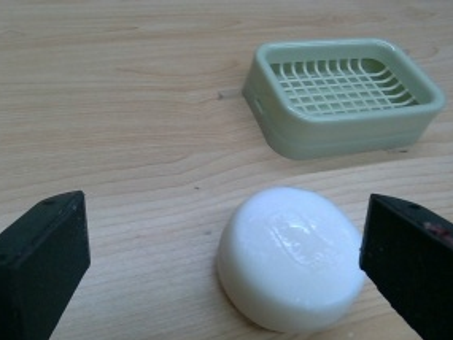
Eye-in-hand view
| the pale green soap dish span | 13.1 centimeters |
| the pale green soap dish z-depth | 24.9 centimeters |
